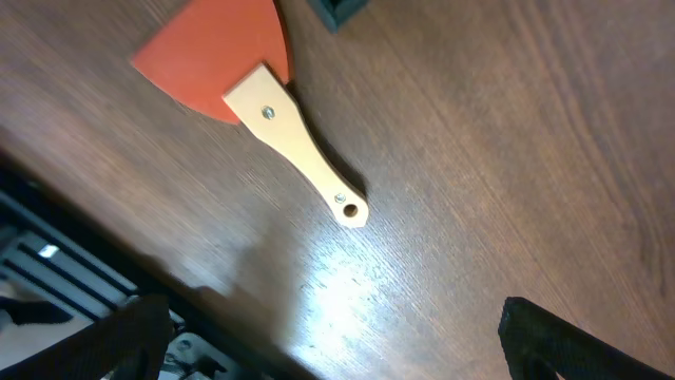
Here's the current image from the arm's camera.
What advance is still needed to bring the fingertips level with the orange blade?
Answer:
14.9 cm
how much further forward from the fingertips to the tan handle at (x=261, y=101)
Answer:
14.4 cm
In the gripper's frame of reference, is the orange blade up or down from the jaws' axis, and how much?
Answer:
up by 6.9 cm
